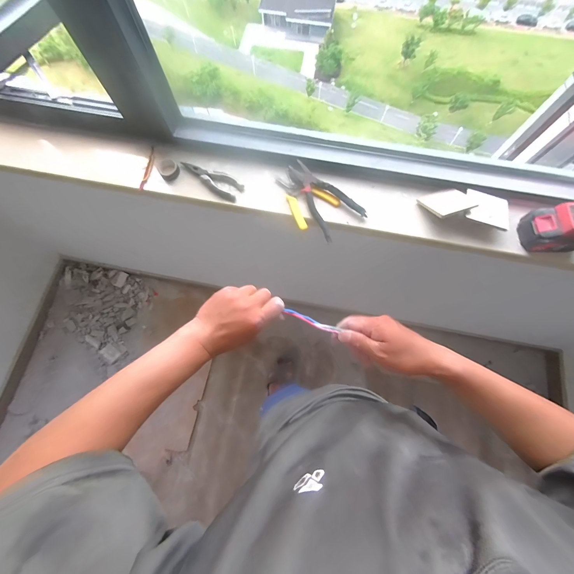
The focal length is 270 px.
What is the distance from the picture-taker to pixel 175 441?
4.200 ft

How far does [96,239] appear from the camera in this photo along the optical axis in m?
1.439

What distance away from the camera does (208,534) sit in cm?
22.1

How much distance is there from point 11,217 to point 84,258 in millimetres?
348

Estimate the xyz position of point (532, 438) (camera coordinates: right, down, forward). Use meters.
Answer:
(0.295, 0.182, 0.325)

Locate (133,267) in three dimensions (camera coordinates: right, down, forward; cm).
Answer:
(-88.9, -11.4, 157.0)

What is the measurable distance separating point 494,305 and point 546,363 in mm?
351

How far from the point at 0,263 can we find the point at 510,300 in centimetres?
236.2

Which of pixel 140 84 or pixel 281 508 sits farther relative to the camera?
pixel 140 84

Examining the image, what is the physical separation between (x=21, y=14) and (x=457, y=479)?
1.137 metres

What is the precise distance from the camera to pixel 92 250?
1.461 metres

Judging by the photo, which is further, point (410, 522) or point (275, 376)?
point (275, 376)

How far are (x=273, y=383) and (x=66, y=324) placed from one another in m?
1.121

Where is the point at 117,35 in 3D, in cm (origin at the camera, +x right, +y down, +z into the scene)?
(-27.3, -40.4, 43.5)

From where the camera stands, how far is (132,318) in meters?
1.450

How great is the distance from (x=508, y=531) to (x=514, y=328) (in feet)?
5.068

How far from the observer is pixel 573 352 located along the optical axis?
1.213m

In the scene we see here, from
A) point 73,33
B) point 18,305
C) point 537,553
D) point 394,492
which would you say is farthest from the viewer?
point 18,305

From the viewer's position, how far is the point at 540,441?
0.321 meters

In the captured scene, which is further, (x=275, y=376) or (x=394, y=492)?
(x=275, y=376)

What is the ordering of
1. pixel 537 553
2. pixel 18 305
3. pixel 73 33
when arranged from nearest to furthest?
pixel 537 553, pixel 73 33, pixel 18 305

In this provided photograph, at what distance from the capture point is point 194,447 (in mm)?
1292

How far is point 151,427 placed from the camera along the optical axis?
1268mm
